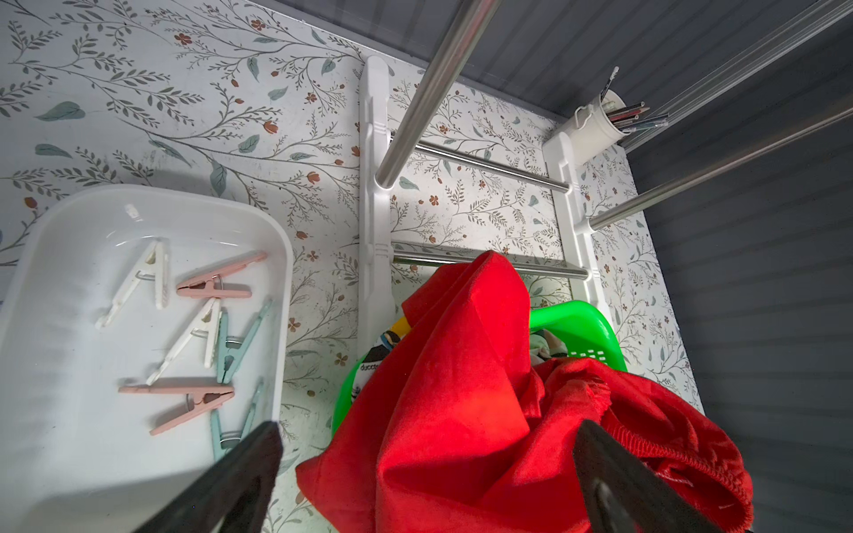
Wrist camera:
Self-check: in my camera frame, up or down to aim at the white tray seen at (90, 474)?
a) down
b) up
a) down
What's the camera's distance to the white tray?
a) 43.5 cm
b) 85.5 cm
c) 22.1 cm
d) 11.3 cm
c) 22.1 cm
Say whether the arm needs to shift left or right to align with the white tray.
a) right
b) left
b) left
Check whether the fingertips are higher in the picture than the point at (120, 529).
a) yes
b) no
a) yes
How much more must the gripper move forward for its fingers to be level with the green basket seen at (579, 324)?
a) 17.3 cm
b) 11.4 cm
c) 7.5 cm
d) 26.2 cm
d) 26.2 cm
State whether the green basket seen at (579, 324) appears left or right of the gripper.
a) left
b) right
b) right
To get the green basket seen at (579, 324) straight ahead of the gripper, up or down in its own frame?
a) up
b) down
b) down
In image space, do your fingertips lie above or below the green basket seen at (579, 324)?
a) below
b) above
a) below
